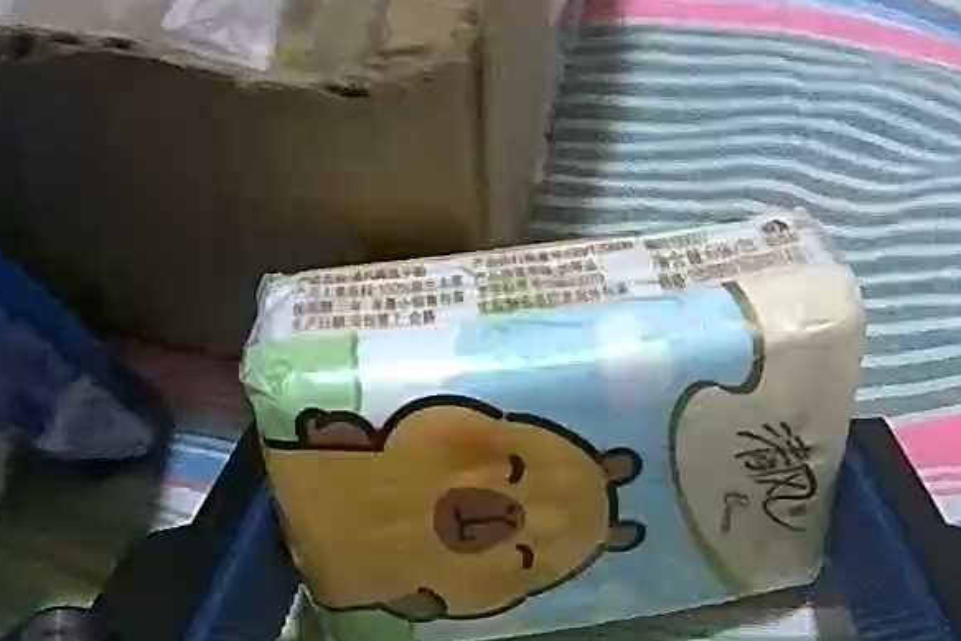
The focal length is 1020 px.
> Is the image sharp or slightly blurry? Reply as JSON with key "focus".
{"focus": "slightly blurry"}
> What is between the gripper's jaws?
A pack with a cartoon animal
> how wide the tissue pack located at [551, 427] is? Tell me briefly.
About 62 mm, judging by the image.
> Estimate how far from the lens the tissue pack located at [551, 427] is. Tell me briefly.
Roughly 99 mm.
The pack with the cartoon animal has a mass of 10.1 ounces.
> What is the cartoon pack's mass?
The cartoon pack's mass is 10.1 ounces.
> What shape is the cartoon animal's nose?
Oval
